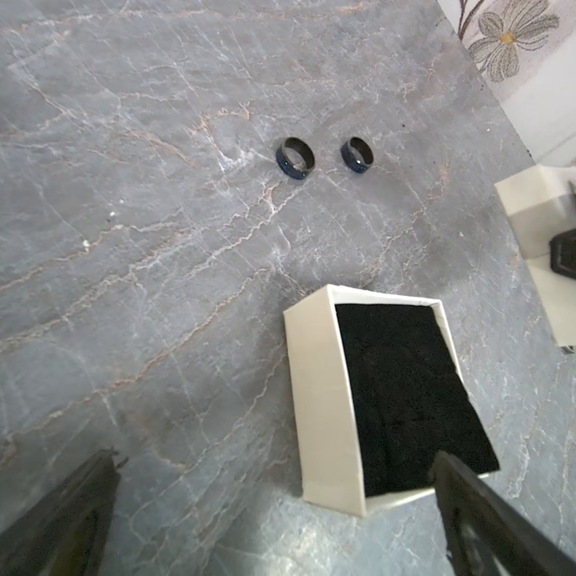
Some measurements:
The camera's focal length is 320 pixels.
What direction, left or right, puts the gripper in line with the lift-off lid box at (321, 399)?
right
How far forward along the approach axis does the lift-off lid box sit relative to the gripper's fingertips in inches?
1.0
